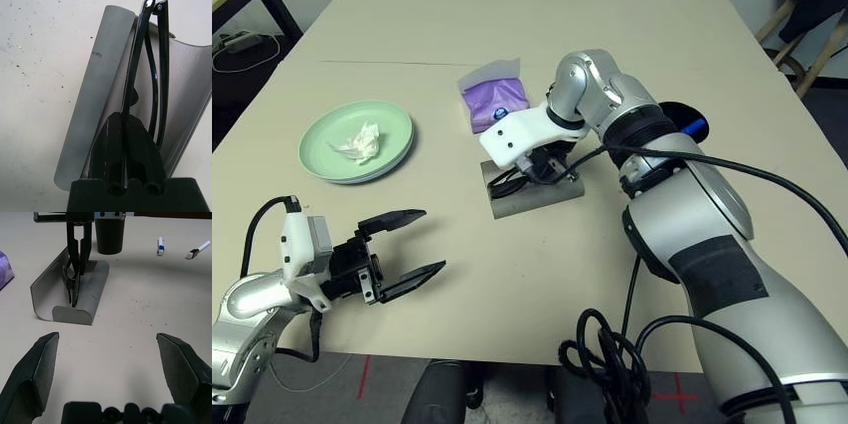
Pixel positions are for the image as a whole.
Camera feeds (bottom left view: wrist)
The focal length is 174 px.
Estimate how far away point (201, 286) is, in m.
0.277
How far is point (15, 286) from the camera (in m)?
0.324
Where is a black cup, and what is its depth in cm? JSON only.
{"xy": [109, 236], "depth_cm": 37.5}
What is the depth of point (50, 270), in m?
0.260
